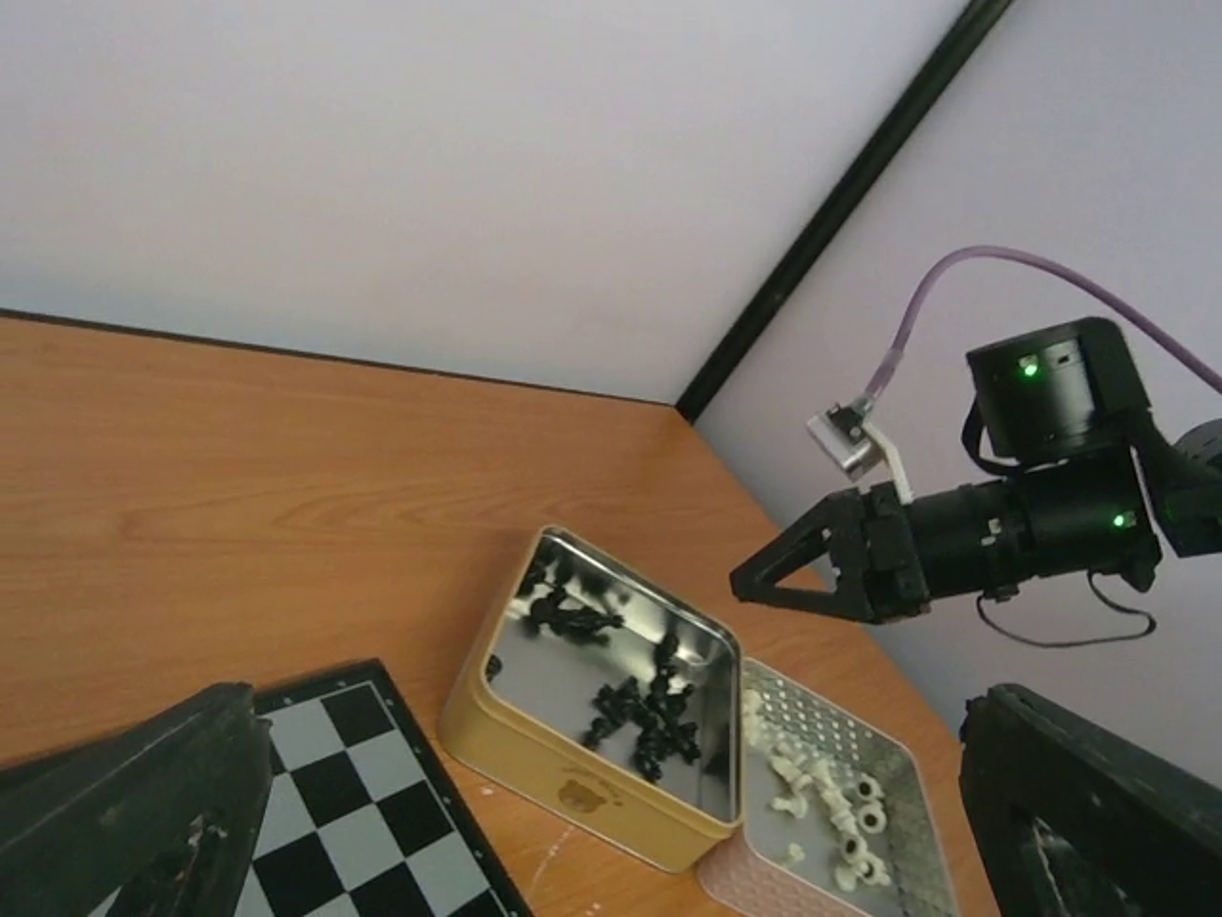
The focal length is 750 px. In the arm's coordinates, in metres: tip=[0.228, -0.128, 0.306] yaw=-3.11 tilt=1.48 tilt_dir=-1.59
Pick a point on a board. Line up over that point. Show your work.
Board: pixel (363, 801)
Going straight down, the gripper lands: below the image
Offset right in the image ≈ 0.021 m
Offset up in the image ≈ 0.165 m
Image right, in the arm's axes = (cos(yaw), sin(yaw)) = (cos(-3.11), sin(-3.11)) = (-1.000, -0.032)
Image up, in the arm's axes = (-sin(yaw), cos(yaw)) = (0.032, -1.000)
Move = offset right × image right + offset up × image up = 0.021 × (-1.000, -0.032) + 0.165 × (0.032, -1.000) = (-0.016, -0.166) m
Goal = tip + move = (0.228, -0.128) + (-0.016, -0.166) = (0.212, -0.294) m
Distance to move = √((-0.016)² + (-0.166)²) = 0.167 m
Lined up before moving (within 0.02 m)? 0.167 ≥ 0.02, so no
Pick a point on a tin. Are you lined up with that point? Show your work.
Tin: pixel (571, 772)
Going straight down, the gripper lands: below the image
Offset right in the image ≈ 0.125 m
Offset up in the image ≈ 0.210 m
Image right, in the arm's axes = (cos(yaw), sin(yaw)) = (cos(-3.11), sin(-3.11)) = (-1.000, -0.032)
Image up, in the arm's axes = (-sin(yaw), cos(yaw)) = (0.032, -1.000)
Move = offset right × image right + offset up × image up = 0.125 × (-1.000, -0.032) + 0.210 × (0.032, -1.000) = (-0.118, -0.214) m
Goal = tip + move = (0.228, -0.128) + (-0.118, -0.214) = (0.110, -0.342) m
Distance to move = √((-0.118)² + (-0.214)²) = 0.244 m
Lined up (within 0.02 m)? 0.244 ≥ 0.02, so no
